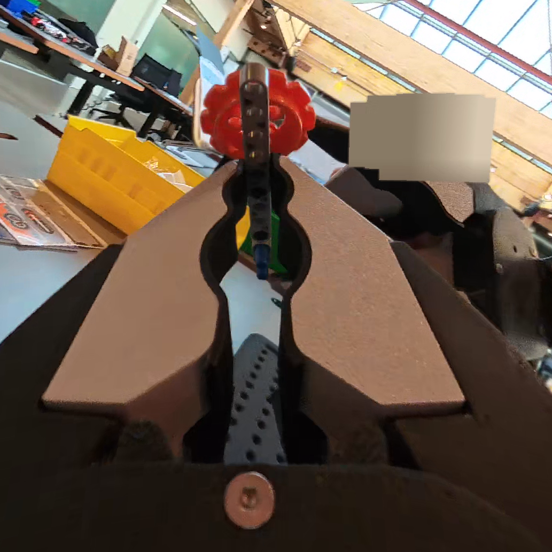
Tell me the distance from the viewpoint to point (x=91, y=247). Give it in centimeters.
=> 52.2 cm
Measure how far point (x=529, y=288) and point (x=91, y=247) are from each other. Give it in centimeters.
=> 46.4 cm
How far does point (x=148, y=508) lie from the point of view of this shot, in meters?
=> 0.055 m
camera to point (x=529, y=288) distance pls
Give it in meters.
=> 0.222 m
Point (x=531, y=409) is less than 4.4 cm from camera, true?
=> no
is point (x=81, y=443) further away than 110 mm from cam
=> no
